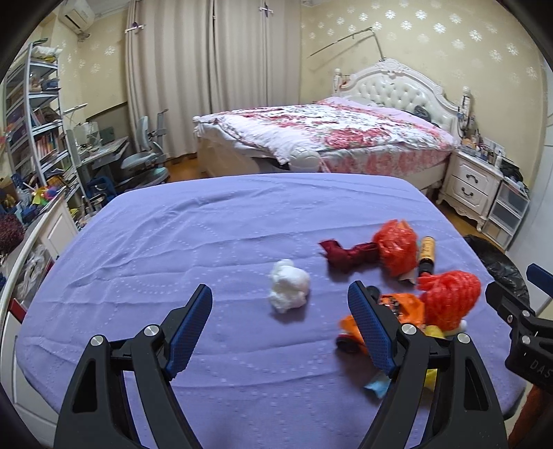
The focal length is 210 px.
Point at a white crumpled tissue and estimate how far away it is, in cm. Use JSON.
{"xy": [289, 291], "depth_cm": 18.7}
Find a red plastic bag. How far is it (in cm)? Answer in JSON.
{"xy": [396, 246], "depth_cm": 20.3}
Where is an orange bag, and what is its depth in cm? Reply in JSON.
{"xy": [404, 307], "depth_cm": 15.0}
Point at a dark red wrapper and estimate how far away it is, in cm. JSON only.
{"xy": [349, 253], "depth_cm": 23.1}
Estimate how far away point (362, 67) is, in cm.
197.0
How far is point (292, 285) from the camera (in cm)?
18.5
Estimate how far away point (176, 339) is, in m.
0.067
